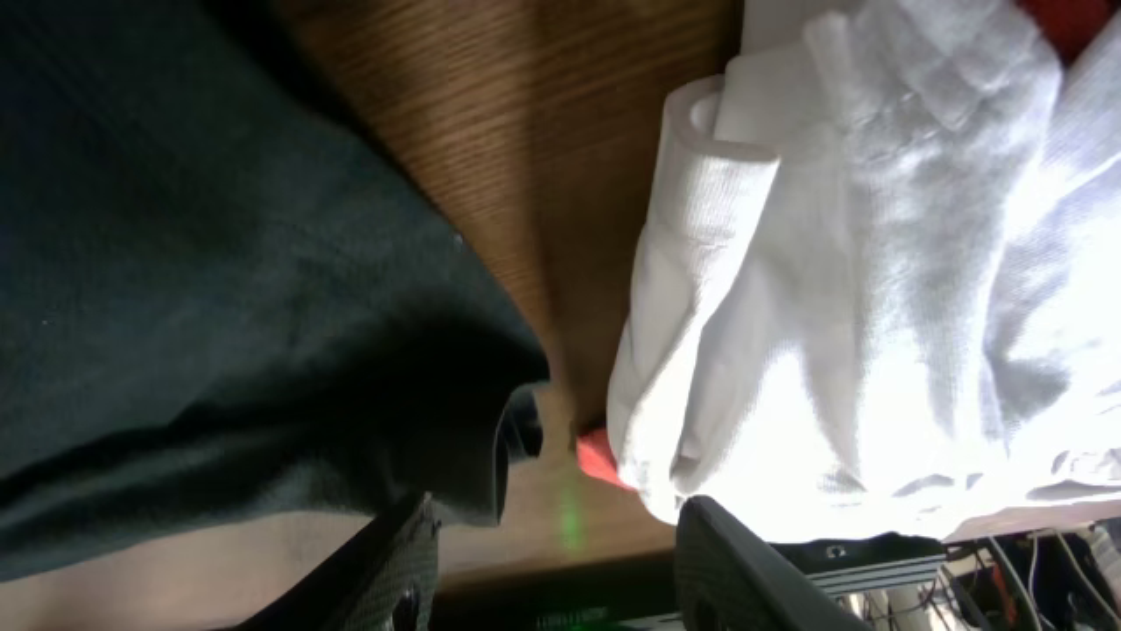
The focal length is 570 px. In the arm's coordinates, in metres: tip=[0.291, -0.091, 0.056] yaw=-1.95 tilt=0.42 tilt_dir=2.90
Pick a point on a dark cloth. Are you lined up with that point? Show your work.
Dark cloth: at (270, 353)
Spot straight below the gripper: (539, 255)
Offset right in the image ≈ -0.071 m
Offset up in the image ≈ -0.023 m
Image right, in the arm's axes = (cos(yaw), sin(yaw)) = (cos(-1.95), sin(-1.95)) = (-0.370, -0.929)
Image up, in the arm's axes = (-sin(yaw), cos(yaw)) = (0.929, -0.370)
Move = offset right * image right + offset up * image up = -0.071 * (-0.370, -0.929) + (-0.023) * (0.929, -0.370) = (0.005, 0.074) m
Goal = tip + move = (0.291, -0.091) + (0.005, 0.074) = (0.296, -0.017) m
Length of the move = sqrt(0.005^2 + 0.074^2) = 0.074 m
Lined up (within 0.02 m)? 0.074 >= 0.02, so no
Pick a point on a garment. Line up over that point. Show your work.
Garment: at (897, 384)
Spot straight below the gripper: (539, 255)
Offset right in the image ≈ 0.056 m
Offset up in the image ≈ 0.020 m (as if seen from straight overhead; perspective puts the point's pixel below the landing spot)
Image right, in the arm's axes = (cos(yaw), sin(yaw)) = (cos(-1.95), sin(-1.95)) = (-0.370, -0.929)
Image up, in the arm's axes = (-sin(yaw), cos(yaw)) = (0.929, -0.370)
Move = offset right * image right + offset up * image up = 0.056 * (-0.370, -0.929) + 0.020 * (0.929, -0.370) = (-0.002, -0.059) m
Goal = tip + move = (0.291, -0.091) + (-0.002, -0.059) = (0.289, -0.150) m
Length of the move = sqrt((-0.002)^2 + (-0.059)^2) = 0.059 m
Lined up before the move (within 0.02 m)? 0.059 >= 0.02, so no
